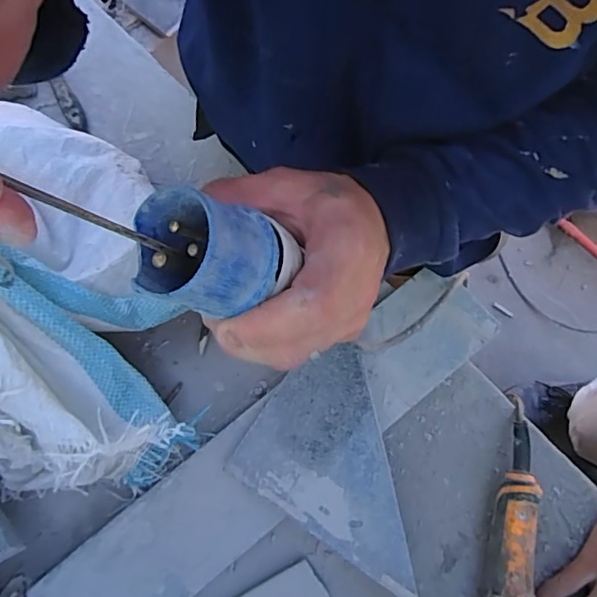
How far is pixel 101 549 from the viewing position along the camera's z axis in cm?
43.8

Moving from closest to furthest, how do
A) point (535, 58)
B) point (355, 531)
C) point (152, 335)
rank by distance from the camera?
point (535, 58), point (355, 531), point (152, 335)

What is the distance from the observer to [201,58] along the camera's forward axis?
36.3 centimetres

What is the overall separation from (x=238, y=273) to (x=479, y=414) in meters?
0.368

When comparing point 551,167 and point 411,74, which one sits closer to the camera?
point 411,74

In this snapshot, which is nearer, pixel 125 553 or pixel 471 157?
pixel 471 157

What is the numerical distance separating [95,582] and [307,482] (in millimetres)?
196

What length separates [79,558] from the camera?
436 millimetres

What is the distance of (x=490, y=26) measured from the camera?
8.26 inches

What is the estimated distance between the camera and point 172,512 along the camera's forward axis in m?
0.447

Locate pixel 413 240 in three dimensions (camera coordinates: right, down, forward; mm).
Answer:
(65, -33, 285)

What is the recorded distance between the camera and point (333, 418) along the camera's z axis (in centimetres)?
44.6

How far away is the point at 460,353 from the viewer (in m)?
0.476

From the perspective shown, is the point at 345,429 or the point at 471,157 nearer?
the point at 471,157

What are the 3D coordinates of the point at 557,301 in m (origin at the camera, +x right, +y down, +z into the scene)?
(0.658, 0.007, 1.268)

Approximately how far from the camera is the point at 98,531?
1.459ft

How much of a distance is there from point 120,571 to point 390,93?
0.426 m

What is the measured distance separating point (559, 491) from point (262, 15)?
0.458m

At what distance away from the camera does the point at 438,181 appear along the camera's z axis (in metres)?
0.277

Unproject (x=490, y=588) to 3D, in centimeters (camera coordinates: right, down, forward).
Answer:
(15.7, 23.7, 40.8)

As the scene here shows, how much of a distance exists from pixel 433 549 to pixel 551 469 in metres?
0.133

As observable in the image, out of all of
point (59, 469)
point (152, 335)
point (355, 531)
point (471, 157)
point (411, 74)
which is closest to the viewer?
point (411, 74)

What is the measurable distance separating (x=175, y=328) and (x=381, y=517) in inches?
10.31
